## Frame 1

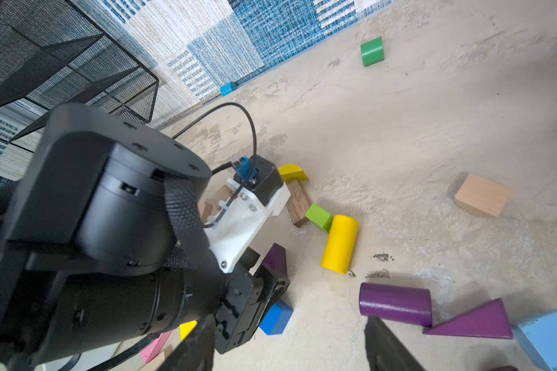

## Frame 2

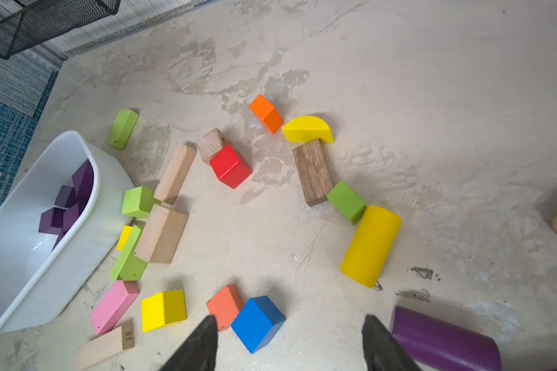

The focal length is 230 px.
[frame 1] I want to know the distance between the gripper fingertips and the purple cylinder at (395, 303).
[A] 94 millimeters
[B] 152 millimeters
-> [B]
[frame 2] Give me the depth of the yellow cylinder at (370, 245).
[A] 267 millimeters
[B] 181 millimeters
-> [B]
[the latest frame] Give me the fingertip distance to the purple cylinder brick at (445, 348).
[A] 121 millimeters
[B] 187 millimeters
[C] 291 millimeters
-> [A]
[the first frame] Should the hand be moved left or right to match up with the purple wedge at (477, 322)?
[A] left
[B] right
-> [B]
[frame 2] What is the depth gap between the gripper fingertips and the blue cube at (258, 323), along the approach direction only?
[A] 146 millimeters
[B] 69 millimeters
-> [B]
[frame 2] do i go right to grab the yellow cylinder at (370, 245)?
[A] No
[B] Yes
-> [B]
